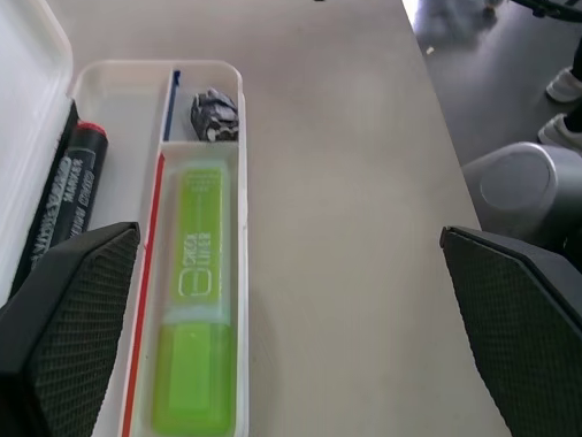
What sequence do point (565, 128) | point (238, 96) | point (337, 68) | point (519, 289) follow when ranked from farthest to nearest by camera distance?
point (565, 128)
point (337, 68)
point (238, 96)
point (519, 289)

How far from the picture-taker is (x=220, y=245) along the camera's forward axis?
172 millimetres

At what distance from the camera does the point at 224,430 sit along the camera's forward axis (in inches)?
5.45

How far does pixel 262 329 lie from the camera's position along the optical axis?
0.17m

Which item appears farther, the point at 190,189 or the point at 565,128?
the point at 565,128

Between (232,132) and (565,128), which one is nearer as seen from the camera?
(232,132)

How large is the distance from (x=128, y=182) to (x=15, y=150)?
4.7 centimetres

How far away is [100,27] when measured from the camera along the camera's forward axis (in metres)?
0.26

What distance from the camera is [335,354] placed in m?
0.17

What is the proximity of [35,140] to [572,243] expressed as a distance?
37.1 centimetres

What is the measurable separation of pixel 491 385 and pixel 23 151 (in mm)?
186

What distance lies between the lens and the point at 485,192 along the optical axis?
1.266ft

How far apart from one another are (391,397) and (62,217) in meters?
0.14

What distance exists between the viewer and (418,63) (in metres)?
0.27

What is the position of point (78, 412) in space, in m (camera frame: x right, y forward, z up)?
(-0.033, 0.069, -0.031)

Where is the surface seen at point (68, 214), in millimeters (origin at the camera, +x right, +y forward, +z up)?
(-86, 170, 1)

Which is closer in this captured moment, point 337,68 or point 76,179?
point 76,179

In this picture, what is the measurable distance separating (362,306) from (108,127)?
0.15 metres

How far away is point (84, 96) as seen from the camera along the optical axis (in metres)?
0.22

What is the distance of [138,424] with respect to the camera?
139 mm

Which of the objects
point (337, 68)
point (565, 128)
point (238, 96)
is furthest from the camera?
point (565, 128)

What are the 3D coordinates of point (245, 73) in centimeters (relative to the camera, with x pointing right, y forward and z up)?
(-2.6, 25.1, 8.1)

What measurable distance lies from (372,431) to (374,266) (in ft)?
0.21
